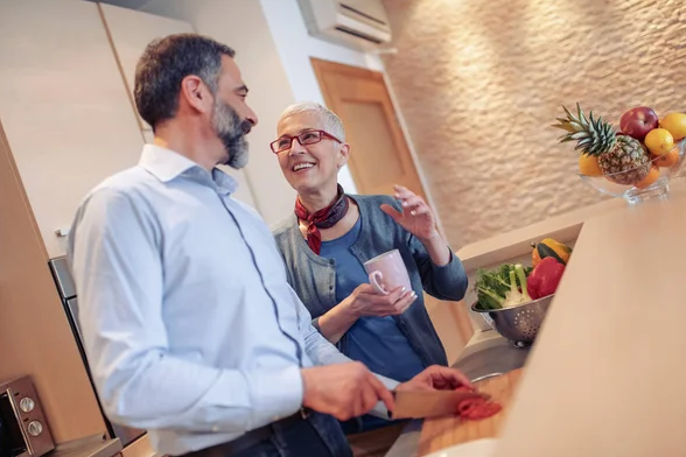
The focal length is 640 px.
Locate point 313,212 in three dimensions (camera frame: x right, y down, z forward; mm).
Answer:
(-69, -37, 1500)

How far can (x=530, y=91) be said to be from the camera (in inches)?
137

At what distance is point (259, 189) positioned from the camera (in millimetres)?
2534

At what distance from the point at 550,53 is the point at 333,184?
7.82ft

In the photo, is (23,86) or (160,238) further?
(23,86)

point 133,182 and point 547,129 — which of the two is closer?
point 133,182

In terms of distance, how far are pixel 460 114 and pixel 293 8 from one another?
1.25 metres

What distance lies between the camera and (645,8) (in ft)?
10.7

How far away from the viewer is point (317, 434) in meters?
0.98

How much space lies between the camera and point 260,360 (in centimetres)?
88

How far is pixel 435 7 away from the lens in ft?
11.7

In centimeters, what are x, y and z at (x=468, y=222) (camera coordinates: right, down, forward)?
(71, -4, 365)

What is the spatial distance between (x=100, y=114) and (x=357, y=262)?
42.1 inches

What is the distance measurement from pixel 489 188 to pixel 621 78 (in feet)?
2.87

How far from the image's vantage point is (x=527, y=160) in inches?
139

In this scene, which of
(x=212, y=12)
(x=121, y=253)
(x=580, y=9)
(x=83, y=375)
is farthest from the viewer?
(x=580, y=9)

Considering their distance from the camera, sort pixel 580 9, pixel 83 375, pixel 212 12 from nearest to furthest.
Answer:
pixel 83 375
pixel 212 12
pixel 580 9

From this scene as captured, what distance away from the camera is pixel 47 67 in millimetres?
1884

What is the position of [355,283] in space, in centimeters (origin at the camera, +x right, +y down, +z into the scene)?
(3, 12, 144)

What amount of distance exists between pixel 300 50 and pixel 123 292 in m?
2.05

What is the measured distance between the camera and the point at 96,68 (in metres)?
2.06

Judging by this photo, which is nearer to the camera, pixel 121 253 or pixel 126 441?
pixel 121 253

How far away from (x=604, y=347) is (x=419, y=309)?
0.87m
